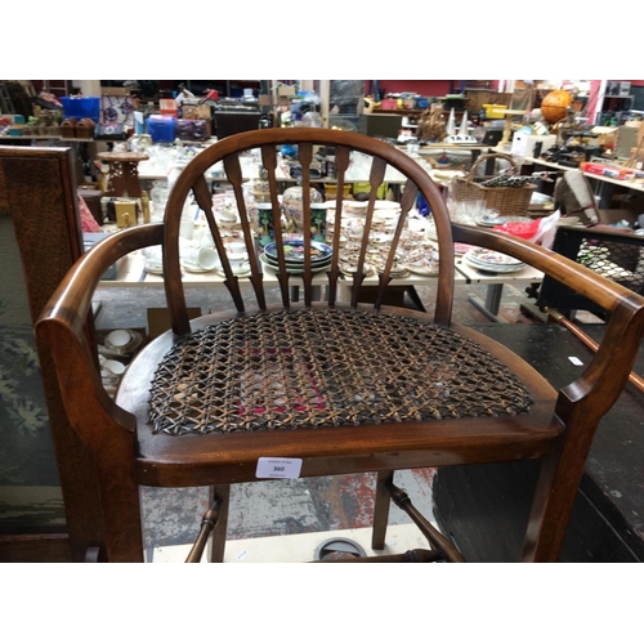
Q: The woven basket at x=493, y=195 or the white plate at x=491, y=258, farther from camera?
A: woven basket
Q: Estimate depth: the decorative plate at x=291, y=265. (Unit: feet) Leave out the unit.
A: 11.5
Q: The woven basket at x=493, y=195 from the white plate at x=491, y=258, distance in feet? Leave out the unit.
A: 2.3
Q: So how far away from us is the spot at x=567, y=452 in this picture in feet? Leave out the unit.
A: 7.3
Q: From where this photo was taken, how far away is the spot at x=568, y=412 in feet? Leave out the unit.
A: 7.2
